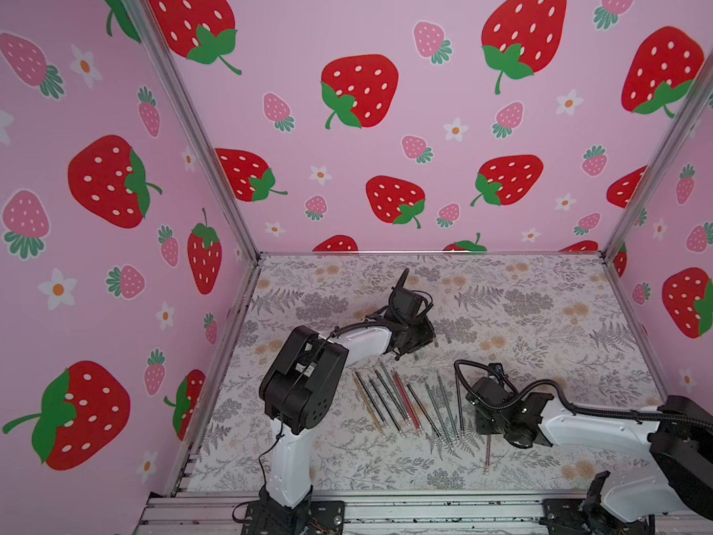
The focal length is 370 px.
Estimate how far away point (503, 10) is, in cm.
76.0
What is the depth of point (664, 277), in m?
0.994
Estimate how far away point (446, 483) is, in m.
0.805
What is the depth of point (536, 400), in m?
0.650
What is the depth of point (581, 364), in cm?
98.5
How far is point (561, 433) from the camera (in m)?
0.586
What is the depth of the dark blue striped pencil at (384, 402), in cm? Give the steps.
Real span ~ 16.5 cm
Edge pixels: (367, 374), (400, 430)
Span in the image = sqrt((400 - 367)**2 + (430 - 374)**2) = 65 px
Depth = focal length * real span / span in the image = 370 * 16.5 / 65 = 93.9 cm
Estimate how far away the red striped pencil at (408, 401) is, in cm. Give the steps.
Real span ~ 16.3 cm
Edge pixels: (394, 371), (421, 431)
Span in the image = sqrt((421 - 394)**2 + (431 - 371)**2) = 66 px
Depth = focal length * real span / span in the image = 370 * 16.3 / 66 = 91.4 cm
